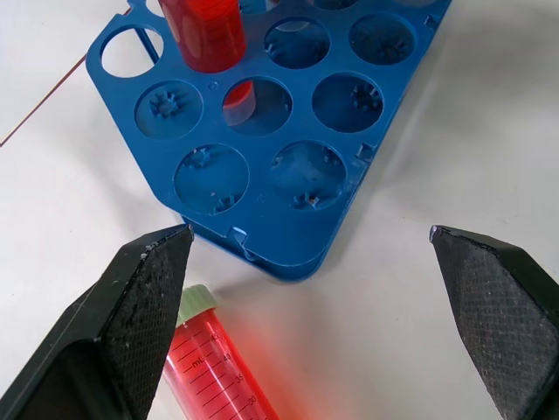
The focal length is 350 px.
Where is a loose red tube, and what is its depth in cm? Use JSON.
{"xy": [214, 364], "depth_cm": 12.5}
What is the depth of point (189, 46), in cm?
12.6
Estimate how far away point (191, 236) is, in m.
0.101
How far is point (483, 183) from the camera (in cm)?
16.5
